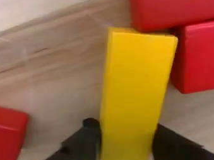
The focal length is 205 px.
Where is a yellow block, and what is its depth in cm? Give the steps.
Pixel: (131, 102)
Endpoints: (101, 103), (161, 109)
Size in pixels = √((161 - 101)² + (109 - 103)²) = 60 px
True size ≈ 2.3 cm
Distance = focal length · true size / size in pixels = 205 · 2.3 / 60 = 7.9 cm
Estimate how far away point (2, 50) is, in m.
0.08
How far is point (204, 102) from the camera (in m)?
0.10
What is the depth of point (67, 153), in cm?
7.0
